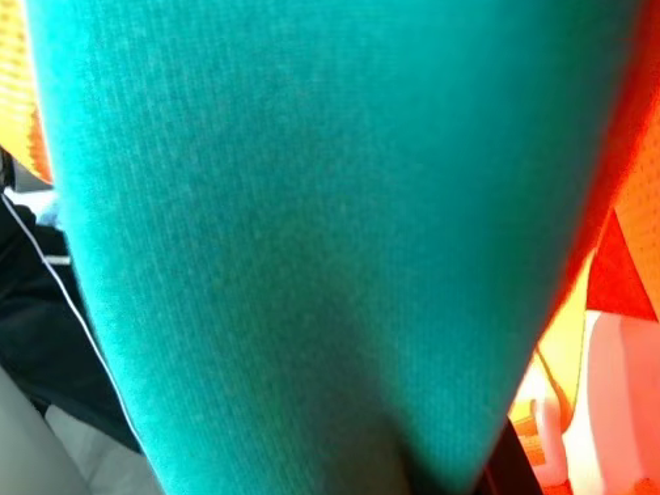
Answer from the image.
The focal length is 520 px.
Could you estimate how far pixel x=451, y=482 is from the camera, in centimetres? Close to 6.0 centimetres.
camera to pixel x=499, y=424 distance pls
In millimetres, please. Roughly 61 millimetres.
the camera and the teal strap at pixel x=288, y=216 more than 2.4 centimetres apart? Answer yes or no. Yes.
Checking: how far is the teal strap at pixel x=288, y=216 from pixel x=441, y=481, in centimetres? Somewhere around 3.7 centimetres.
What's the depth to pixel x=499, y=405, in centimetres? It's roughly 6.0 centimetres from the lens.
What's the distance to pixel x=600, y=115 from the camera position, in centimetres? About 5.5 centimetres.
